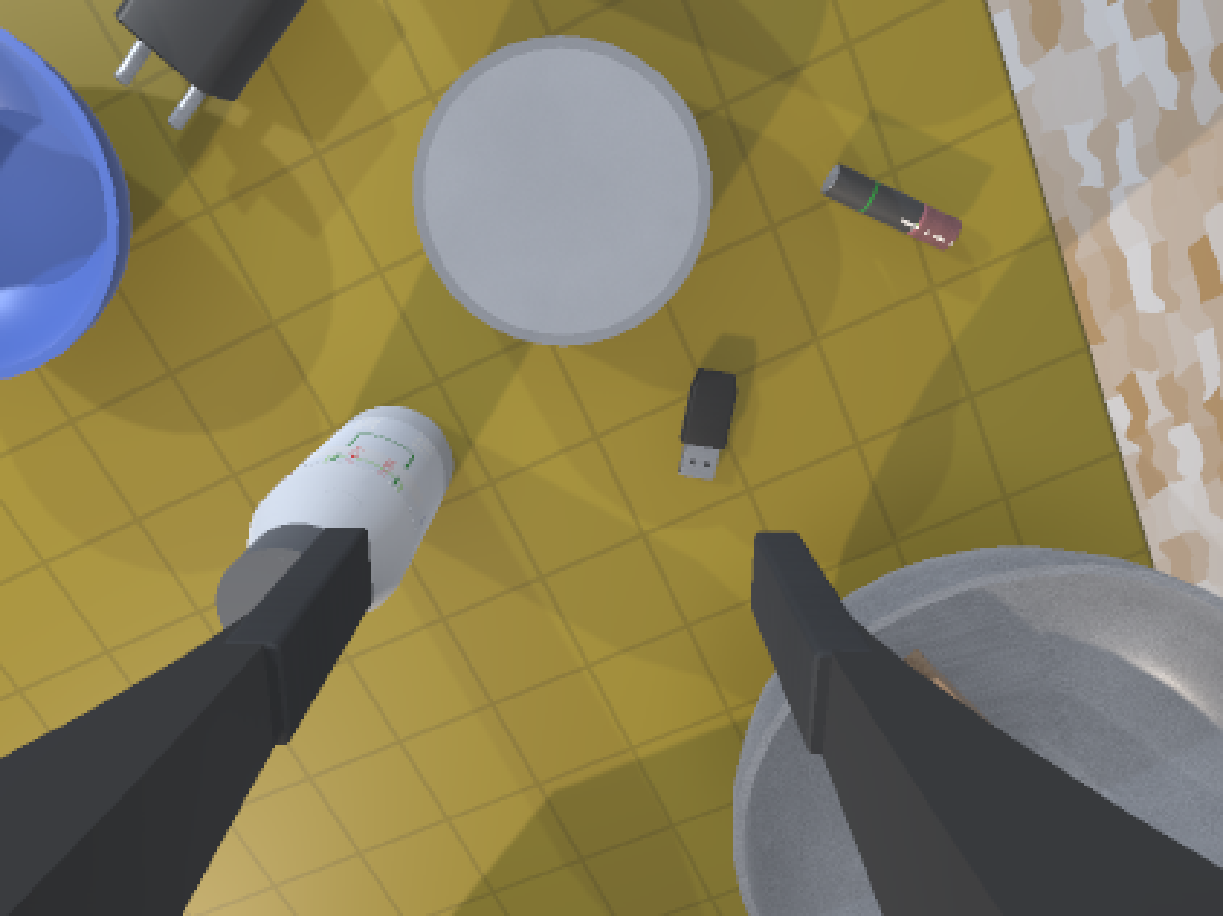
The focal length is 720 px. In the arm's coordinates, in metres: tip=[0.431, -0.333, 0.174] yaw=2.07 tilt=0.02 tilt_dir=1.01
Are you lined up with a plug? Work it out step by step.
Plug: at (705, 421)
Where the gripper would land: (574, 399)
Gap right in the image ≈ 0.046 m
Gap up in the image ≈ -0.006 m
Image right, in the arm's axes = (cos(yaw), sin(yaw)) = (cos(2.07), sin(2.07)) = (-0.479, 0.878)
Image up, in the arm's axes = (-sin(yaw), cos(yaw)) = (-0.878, -0.479)
Move = gap right × image right + gap up × image up = 0.046 × (-0.479, 0.878) + (-0.006) × (-0.878, -0.479) = (-0.017, 0.043) m
Target = tip + move = (0.431, -0.333) + (-0.017, 0.043) = (0.414, -0.290) m
Distance to move = √((-0.017)² + 0.043²) = 0.046 m
Lined up (within 0.02 m)? 0.046 ≥ 0.02, so no
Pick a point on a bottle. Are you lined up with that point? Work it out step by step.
Bottle: at (349, 488)
Where the gripper would land: (574, 399)
Gap right in the image ≈ -0.056 m
Gap up in the image ≈ -0.005 m
Image right, in the arm's axes = (cos(yaw), sin(yaw)) = (cos(2.07), sin(2.07)) = (-0.479, 0.878)
Image up, in the arm's axes = (-sin(yaw), cos(yaw)) = (-0.878, -0.479)
Move = gap right × image right + gap up × image up = -0.056 × (-0.479, 0.878) + (-0.005) × (-0.878, -0.479) = (0.031, -0.047) m
Target = tip + move = (0.431, -0.333) + (0.031, -0.047) = (0.462, -0.380) m
Distance to move = √(0.031² + (-0.047)²) = 0.056 m
Lined up (within 0.02 m)? 0.056 ≥ 0.02, so no
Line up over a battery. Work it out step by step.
Battery: at (891, 207)
Where the gripper would land: (574, 399)
Gap right in the image ≈ 0.099 m
Gap up in the image ≈ 0.065 m
Image right, in the arm's axes = (cos(yaw), sin(yaw)) = (cos(2.07), sin(2.07)) = (-0.479, 0.878)
Image up, in the arm's axes = (-sin(yaw), cos(yaw)) = (-0.878, -0.479)
Move = gap right × image right + gap up × image up = 0.099 × (-0.479, 0.878) + 0.065 × (-0.878, -0.479) = (-0.104, 0.056) m
Target = tip + move = (0.431, -0.333) + (-0.104, 0.056) = (0.327, -0.277) m
Distance to move = √((-0.104)² + 0.056²) = 0.118 m
Lined up before the move (within 0.02 m)? 0.118 ≥ 0.02, so no
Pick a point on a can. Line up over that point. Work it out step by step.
Can: at (563, 189)
Where the gripper would land: (574, 399)
Gap right in the image ≈ -0.002 m
Gap up in the image ≈ 0.069 m
Image right, in the arm's axes = (cos(yaw), sin(yaw)) = (cos(2.07), sin(2.07)) = (-0.479, 0.878)
Image up, in the arm's axes = (-sin(yaw), cos(yaw)) = (-0.878, -0.479)
Move = gap right × image right + gap up × image up = -0.002 × (-0.479, 0.878) + 0.069 × (-0.878, -0.479) = (-0.060, -0.035) m
Target = tip + move = (0.431, -0.333) + (-0.060, -0.035) = (0.371, -0.368) m
Distance to move = √((-0.060)² + (-0.035)²) = 0.069 m
Lined up before the move (within 0.02 m)? 0.069 ≥ 0.02, so no
